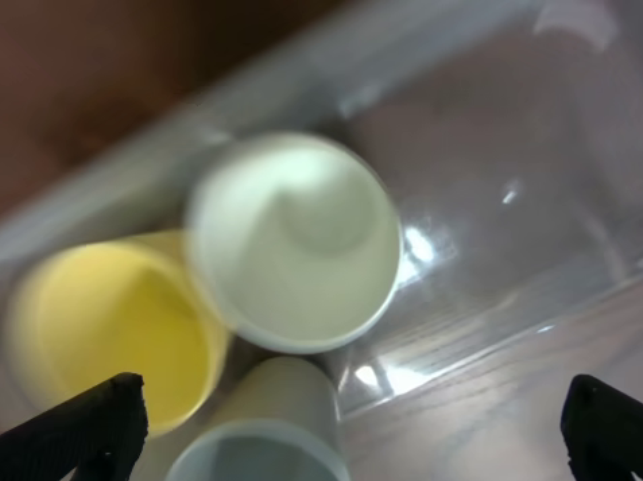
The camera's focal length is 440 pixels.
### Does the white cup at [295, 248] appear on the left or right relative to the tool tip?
left

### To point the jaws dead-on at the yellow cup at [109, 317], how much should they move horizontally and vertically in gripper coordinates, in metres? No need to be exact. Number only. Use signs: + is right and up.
(-0.10, -0.04)

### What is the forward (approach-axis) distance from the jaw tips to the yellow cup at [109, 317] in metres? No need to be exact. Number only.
0.08

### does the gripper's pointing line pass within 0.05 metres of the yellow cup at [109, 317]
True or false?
false

